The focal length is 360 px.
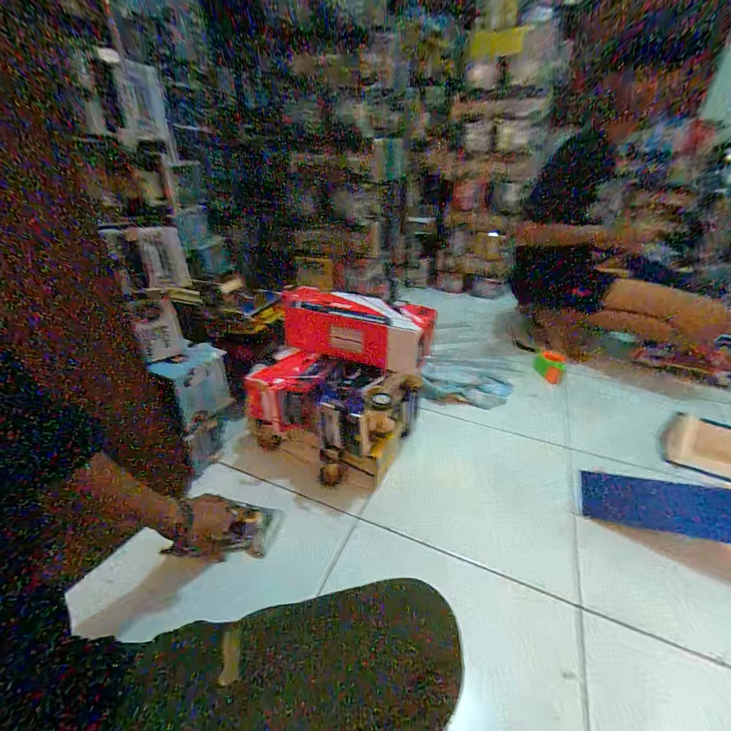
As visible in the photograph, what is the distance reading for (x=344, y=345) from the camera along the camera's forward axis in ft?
2.54

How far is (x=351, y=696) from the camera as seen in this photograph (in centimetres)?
38.4

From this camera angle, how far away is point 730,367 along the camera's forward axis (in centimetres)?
104.7

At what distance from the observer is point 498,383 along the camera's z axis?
3.536ft

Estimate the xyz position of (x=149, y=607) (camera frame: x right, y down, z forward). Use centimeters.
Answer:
(-33.9, 38.0, 55.9)

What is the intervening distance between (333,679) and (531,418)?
76.2cm

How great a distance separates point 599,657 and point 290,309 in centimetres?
81.6

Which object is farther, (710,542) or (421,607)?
(710,542)

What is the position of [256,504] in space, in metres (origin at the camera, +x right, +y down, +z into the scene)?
(-0.216, 0.276, 0.708)

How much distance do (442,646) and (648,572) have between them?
0.49 m

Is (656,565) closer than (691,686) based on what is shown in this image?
No

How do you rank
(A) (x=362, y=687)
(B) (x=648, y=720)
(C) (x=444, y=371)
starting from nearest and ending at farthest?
1. (A) (x=362, y=687)
2. (B) (x=648, y=720)
3. (C) (x=444, y=371)

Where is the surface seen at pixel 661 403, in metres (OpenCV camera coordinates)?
(0.876, 0.114, 1.056)

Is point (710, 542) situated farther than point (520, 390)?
No

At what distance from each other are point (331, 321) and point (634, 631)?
735mm

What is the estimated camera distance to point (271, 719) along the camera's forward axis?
37.0 centimetres

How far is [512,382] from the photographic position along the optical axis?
110.2 centimetres

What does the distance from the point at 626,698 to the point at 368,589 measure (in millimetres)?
410

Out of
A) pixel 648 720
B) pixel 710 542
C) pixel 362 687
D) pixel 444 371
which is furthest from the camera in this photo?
pixel 444 371

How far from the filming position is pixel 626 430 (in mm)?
1059

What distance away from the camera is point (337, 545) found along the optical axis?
0.65 meters

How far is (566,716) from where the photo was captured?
46.7cm

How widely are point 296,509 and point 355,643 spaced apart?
12.91 inches
